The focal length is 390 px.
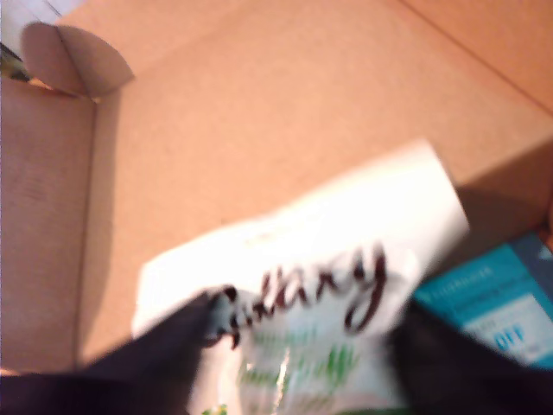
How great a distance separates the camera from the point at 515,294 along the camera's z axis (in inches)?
6.16

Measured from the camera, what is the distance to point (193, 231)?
6.41 inches

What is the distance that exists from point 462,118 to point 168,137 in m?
0.144

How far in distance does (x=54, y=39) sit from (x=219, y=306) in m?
0.247

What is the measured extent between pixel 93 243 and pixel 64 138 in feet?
0.263

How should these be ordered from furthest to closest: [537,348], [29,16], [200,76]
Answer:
[29,16]
[200,76]
[537,348]

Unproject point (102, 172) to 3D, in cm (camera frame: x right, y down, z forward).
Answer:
(-10.0, -2.2, 21.9)

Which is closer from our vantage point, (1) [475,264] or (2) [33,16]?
(1) [475,264]

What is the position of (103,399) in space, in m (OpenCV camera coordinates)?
(-0.031, 0.032, 0.067)

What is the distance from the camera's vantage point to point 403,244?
0.109 meters

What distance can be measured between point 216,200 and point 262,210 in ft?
0.086

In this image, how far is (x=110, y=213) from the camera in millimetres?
195

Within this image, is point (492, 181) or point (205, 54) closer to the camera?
point (492, 181)

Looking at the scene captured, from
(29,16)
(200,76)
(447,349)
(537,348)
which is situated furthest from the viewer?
(29,16)

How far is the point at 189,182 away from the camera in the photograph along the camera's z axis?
18.1 centimetres

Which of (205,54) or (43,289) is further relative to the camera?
(205,54)

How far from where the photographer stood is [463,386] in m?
0.078

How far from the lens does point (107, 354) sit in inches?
3.49

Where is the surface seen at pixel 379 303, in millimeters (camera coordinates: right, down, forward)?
(26, 25, 105)

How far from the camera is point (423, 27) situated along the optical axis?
0.542 feet

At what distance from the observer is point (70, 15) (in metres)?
0.274

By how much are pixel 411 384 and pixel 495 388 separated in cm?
3.8

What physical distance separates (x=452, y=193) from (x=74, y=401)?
0.100 m
